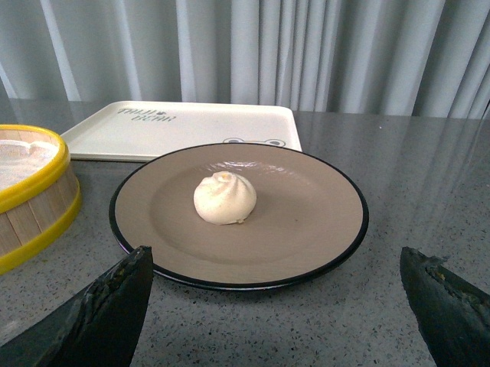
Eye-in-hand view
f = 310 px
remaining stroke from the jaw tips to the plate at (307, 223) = 147mm
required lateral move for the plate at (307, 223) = right
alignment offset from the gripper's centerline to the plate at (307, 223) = 48mm to the right / 97mm down
